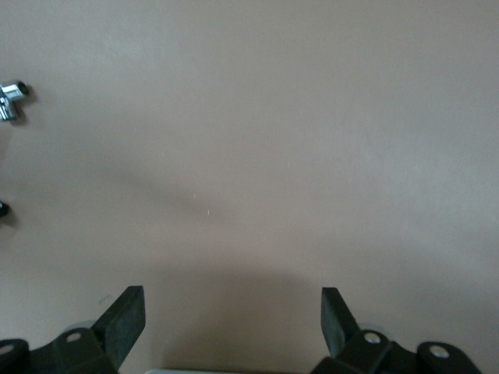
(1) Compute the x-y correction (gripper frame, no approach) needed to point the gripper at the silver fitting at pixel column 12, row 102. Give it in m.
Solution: The gripper should go 0.258 m left and 0.145 m up.
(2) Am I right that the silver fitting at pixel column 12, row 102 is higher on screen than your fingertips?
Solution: Yes.
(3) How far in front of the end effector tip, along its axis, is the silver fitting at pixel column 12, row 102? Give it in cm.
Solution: That'd be 18.4 cm.
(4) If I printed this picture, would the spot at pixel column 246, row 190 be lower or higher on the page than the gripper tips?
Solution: The spot at pixel column 246, row 190 is higher in the picture.
